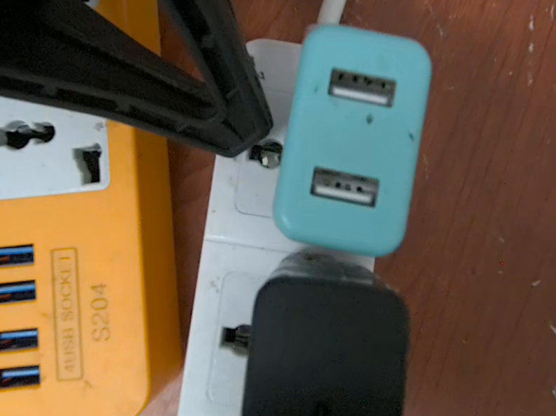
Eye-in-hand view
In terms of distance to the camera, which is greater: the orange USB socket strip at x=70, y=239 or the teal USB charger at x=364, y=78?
The orange USB socket strip.
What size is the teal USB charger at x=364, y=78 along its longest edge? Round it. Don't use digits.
Four centimetres.
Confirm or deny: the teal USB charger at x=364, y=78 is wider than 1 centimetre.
Yes.
